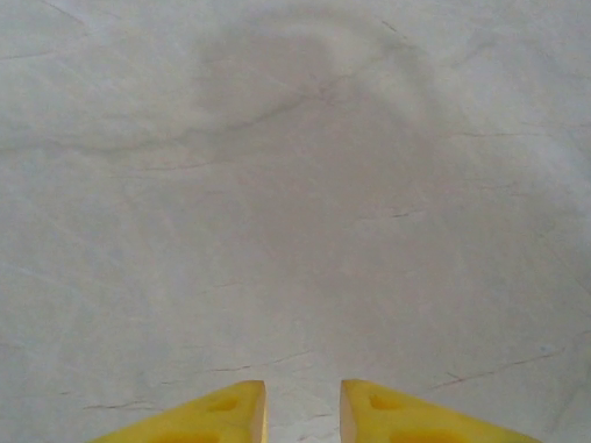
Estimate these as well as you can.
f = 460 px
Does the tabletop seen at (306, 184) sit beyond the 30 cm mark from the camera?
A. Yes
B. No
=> B
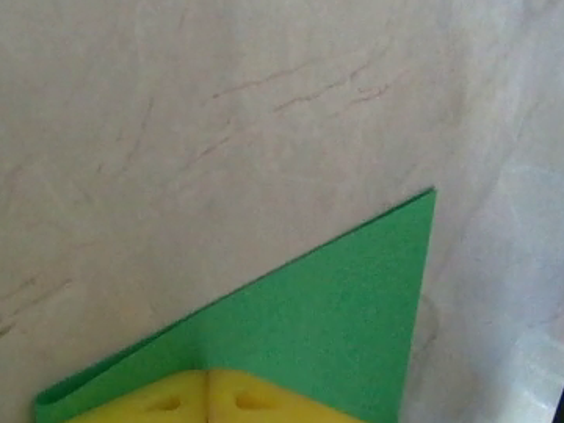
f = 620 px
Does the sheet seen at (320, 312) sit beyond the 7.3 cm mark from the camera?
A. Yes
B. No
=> A
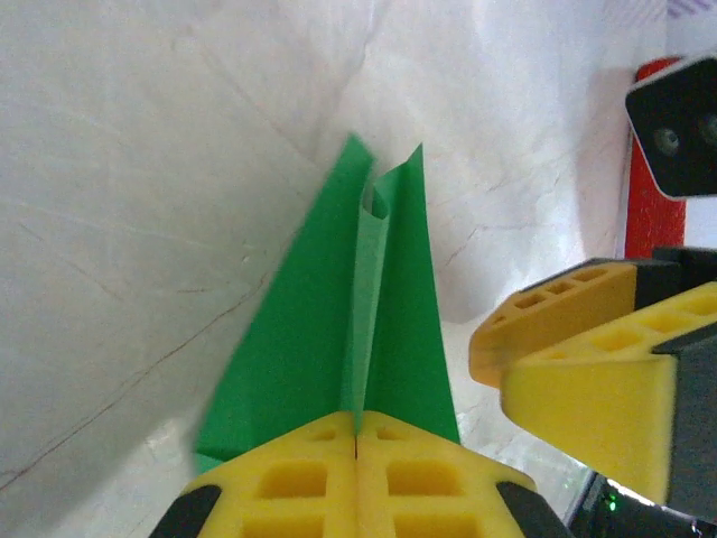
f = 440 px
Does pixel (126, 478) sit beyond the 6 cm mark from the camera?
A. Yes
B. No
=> A
